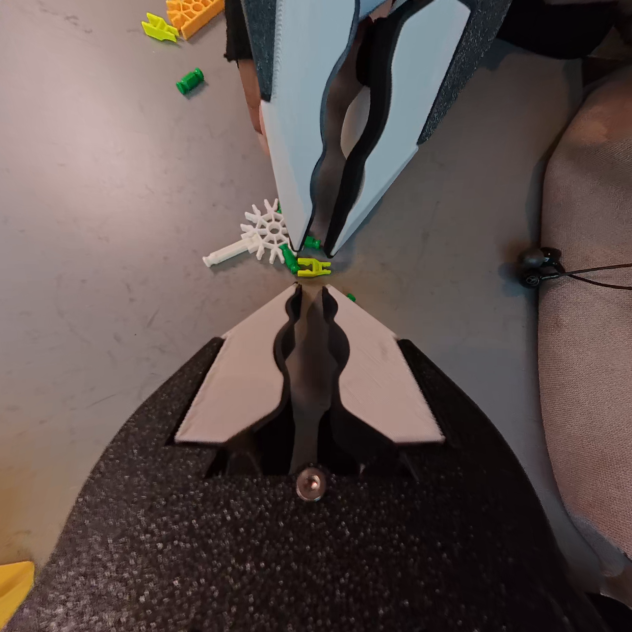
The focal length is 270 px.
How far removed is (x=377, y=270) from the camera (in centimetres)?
16.3

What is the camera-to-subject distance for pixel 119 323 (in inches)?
5.58

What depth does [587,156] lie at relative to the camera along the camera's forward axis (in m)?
0.160

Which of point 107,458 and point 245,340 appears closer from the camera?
point 107,458

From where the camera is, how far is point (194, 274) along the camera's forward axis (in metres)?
0.150

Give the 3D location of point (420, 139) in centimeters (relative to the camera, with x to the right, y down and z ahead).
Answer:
(4.5, -7.6, 11.4)

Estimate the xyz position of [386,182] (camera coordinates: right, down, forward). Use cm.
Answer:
(3.3, -6.2, 12.4)

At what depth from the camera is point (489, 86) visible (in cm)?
19.3

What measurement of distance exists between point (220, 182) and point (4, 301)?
12.8 cm

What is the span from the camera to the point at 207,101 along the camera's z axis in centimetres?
16.7

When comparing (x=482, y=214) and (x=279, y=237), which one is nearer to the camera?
(x=279, y=237)

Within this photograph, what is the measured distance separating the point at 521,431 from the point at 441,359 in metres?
0.063

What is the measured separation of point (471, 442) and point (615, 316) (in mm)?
136

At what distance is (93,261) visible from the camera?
5.71 inches

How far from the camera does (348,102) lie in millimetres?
179

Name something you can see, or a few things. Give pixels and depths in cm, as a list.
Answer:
- table [119,239]: 14.8 cm
- yellow-green clip [314,267]: 15.3 cm

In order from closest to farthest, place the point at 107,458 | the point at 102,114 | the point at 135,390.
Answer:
1. the point at 107,458
2. the point at 135,390
3. the point at 102,114
